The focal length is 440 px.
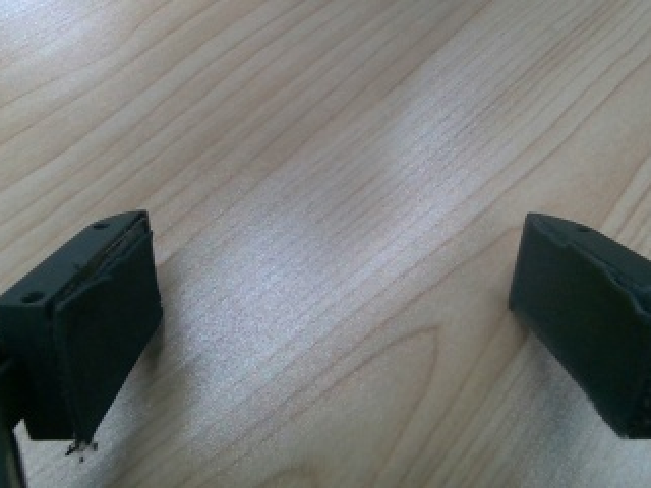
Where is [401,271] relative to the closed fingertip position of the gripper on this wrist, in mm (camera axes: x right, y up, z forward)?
(13, -5, -5)

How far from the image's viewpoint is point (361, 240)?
4.31 inches

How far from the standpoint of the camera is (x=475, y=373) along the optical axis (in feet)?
0.321

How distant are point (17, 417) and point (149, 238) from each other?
3.7cm

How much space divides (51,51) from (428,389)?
142 mm

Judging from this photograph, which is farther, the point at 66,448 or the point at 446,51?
the point at 446,51

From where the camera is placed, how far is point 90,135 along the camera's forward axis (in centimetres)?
11.8

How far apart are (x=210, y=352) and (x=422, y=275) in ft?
0.171

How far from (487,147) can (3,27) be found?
15.1 cm

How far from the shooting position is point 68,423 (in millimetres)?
63

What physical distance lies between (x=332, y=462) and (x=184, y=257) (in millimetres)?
57

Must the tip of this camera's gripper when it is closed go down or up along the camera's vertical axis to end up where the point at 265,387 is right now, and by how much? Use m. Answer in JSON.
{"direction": "down", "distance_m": 0.029}

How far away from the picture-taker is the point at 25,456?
83 millimetres

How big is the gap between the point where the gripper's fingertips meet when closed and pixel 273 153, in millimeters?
33

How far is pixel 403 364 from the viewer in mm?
98

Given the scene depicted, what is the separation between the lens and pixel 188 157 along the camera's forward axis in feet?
0.383

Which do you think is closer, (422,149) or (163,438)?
(163,438)

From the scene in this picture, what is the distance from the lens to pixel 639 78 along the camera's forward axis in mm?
138

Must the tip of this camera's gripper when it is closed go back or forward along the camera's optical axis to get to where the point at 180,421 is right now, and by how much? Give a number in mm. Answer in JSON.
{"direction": "back", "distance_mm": 22}

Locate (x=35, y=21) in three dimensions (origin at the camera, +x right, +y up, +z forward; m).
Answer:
(-0.092, 0.070, 0.134)

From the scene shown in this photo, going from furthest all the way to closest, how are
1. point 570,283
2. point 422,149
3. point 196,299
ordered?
point 422,149, point 196,299, point 570,283

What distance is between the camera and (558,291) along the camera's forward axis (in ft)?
0.267

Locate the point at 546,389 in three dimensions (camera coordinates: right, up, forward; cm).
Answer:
(4.8, -3.2, 9.7)

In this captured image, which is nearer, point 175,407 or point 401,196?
point 175,407

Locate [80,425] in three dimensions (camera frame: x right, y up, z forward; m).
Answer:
(-0.037, -0.028, 0.065)

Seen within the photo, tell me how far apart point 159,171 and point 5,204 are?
1.54 inches

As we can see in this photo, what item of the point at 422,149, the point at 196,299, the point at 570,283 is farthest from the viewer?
the point at 422,149
